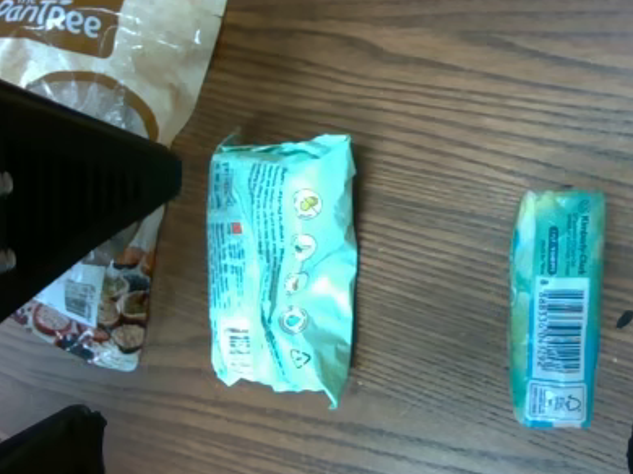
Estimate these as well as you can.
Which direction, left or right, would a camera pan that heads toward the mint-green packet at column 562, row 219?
right

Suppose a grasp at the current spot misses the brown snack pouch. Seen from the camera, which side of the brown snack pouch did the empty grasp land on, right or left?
right

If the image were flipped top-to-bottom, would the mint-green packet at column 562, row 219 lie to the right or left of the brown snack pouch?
right

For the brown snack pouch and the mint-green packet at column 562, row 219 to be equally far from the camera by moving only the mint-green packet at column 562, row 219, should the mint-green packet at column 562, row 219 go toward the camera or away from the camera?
away from the camera

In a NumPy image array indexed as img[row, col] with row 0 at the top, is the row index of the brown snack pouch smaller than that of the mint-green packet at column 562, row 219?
yes

